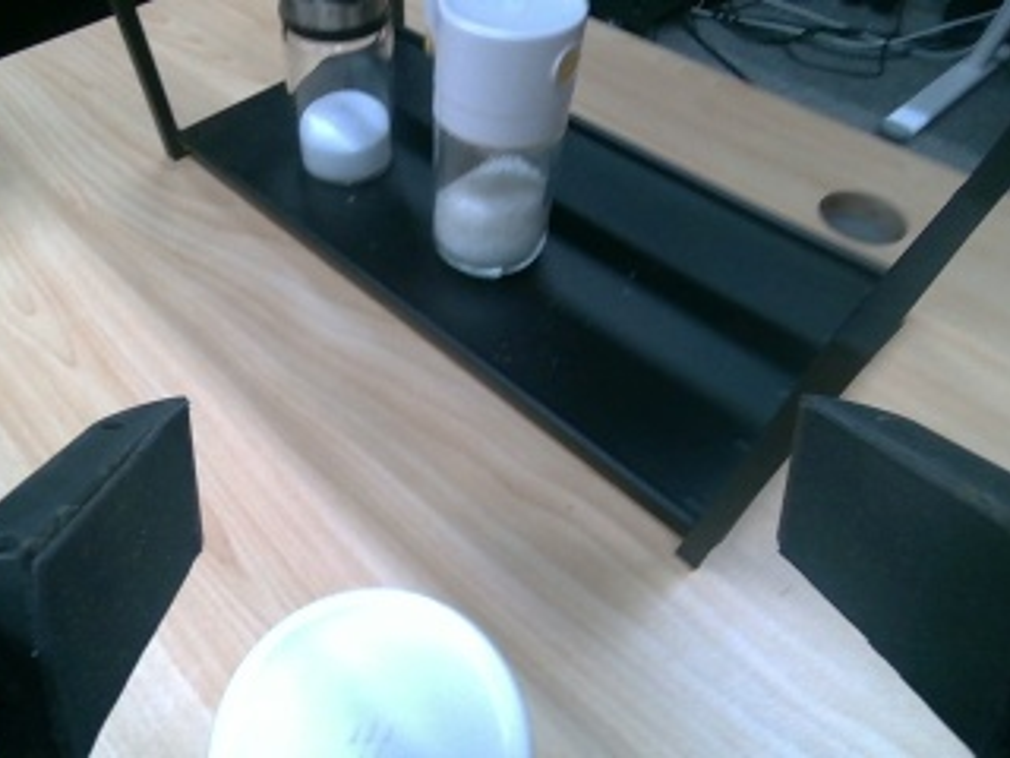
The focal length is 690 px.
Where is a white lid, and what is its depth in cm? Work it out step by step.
Location: (370, 699)
Endpoints: (238, 672), (509, 672)
Apparent span = 509 - 238 = 271 px
Physical span: about 5.3 cm
Depth = focal length * physical span / apparent span = 690 * 5.3 / 271 = 13.5 cm
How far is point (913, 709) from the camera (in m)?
0.247
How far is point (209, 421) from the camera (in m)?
0.324
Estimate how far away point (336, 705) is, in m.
0.130
